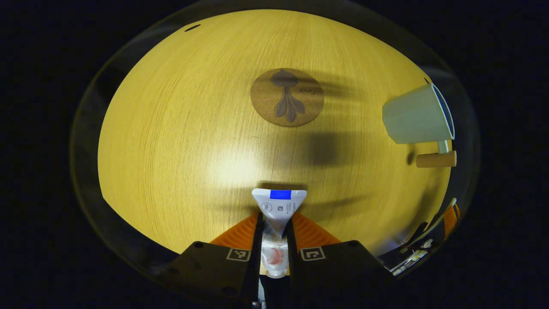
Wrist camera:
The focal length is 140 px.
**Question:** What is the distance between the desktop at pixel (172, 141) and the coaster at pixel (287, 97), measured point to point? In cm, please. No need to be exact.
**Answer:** 16 centimeters or so.

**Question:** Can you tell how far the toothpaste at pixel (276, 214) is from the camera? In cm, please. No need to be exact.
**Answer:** The toothpaste at pixel (276, 214) sits about 12 centimeters away.

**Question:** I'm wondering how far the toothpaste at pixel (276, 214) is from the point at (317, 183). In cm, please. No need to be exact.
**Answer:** Around 6 centimeters.

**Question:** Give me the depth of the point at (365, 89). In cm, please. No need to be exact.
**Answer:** Around 16 centimeters.

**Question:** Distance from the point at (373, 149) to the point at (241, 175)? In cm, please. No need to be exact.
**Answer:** About 18 centimeters, straight-line.

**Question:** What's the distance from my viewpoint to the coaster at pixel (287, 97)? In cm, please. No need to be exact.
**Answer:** I'd say 15 centimeters.

